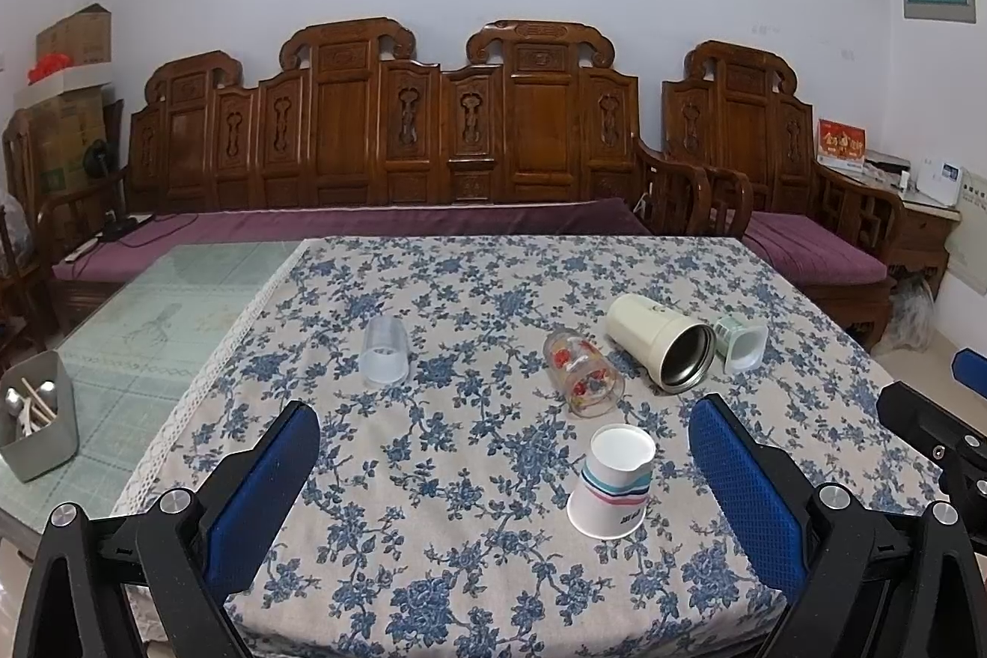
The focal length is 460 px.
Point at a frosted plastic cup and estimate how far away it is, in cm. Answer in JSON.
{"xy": [383, 350], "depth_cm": 50.3}
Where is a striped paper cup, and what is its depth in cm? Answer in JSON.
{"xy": [613, 481], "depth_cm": 31.7}
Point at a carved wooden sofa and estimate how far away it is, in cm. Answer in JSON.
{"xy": [432, 153], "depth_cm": 155.7}
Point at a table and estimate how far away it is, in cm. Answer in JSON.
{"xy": [432, 623], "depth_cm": 26.5}
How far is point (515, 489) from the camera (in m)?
0.393
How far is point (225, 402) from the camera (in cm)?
46.8
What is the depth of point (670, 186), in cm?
123.9
